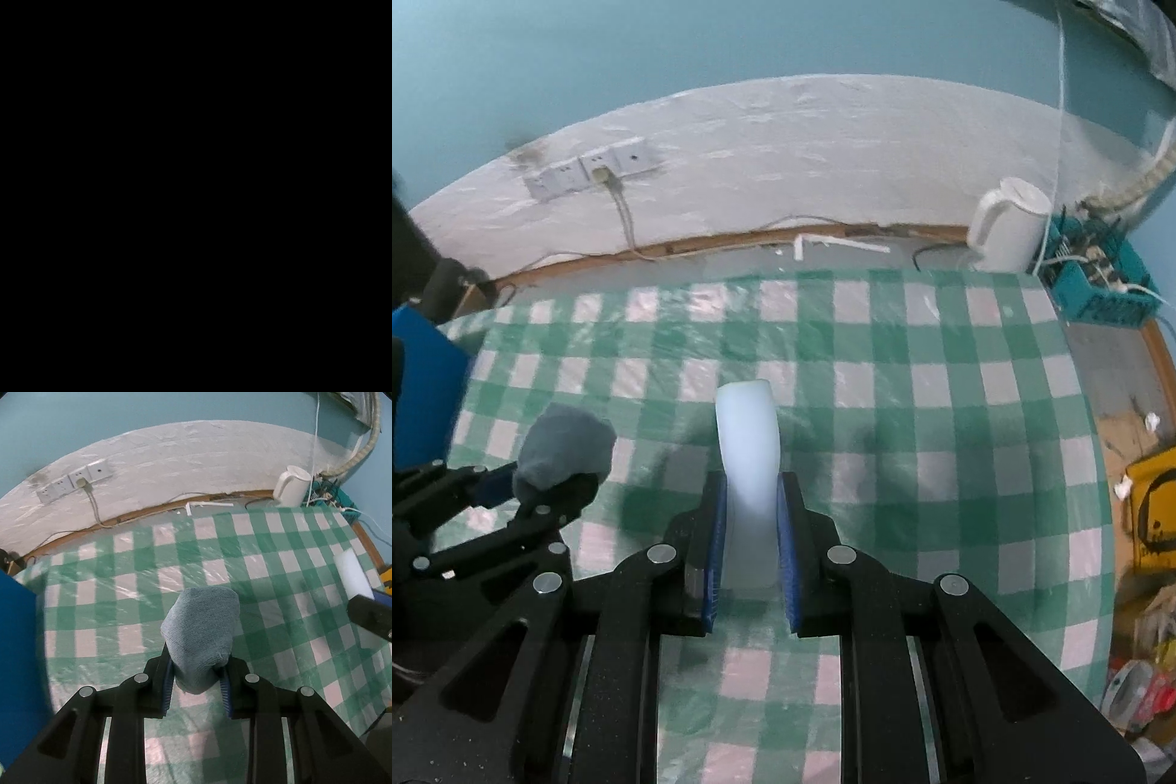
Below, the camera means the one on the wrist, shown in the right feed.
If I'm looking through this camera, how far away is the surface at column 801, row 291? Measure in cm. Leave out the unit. 29.6
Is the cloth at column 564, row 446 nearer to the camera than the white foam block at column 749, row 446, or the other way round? white foam block
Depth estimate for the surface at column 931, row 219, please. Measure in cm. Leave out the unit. 78.9
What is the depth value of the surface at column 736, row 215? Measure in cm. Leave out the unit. 79.7
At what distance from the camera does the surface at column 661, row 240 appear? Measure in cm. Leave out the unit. 84.9
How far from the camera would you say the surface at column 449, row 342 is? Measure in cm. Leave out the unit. 27.8
